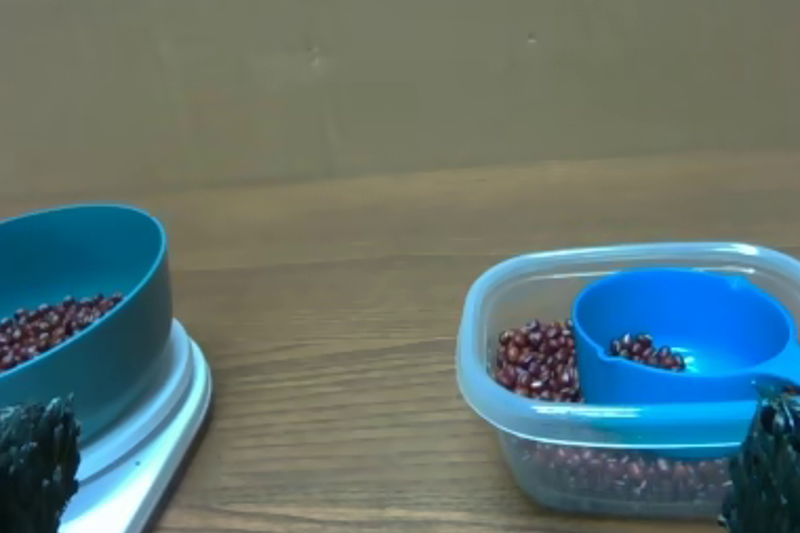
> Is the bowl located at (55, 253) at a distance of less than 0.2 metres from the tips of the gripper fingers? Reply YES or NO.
NO.
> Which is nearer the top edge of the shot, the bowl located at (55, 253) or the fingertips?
The bowl located at (55, 253).
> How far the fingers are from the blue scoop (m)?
0.263 metres.
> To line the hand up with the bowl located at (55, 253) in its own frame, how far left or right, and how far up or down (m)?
Left 0.213 metres, down 0.131 metres.
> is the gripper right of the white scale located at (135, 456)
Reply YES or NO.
YES.
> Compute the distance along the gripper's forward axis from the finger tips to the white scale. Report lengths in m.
0.168 metres.
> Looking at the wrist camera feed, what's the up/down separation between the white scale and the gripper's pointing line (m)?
Down 0.179 metres.
